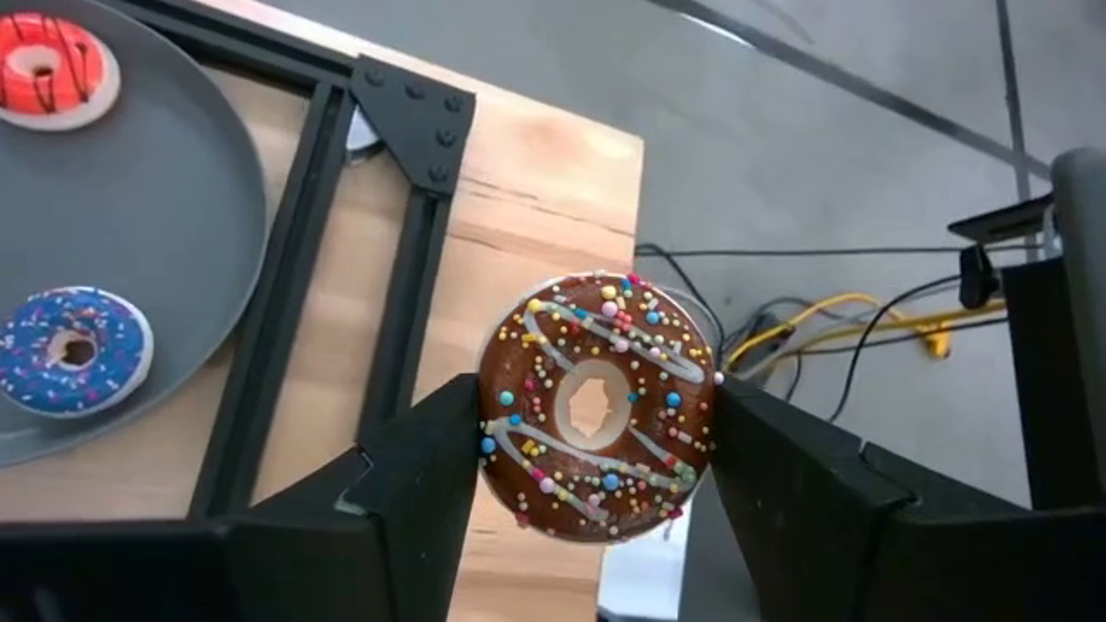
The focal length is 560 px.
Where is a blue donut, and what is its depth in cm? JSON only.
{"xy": [75, 336], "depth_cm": 21.4}
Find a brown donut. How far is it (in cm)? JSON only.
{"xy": [590, 489], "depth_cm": 9.5}
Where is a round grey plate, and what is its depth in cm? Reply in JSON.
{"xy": [132, 192], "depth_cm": 24.2}
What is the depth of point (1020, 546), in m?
0.044
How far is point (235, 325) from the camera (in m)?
0.238
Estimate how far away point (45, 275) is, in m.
0.225
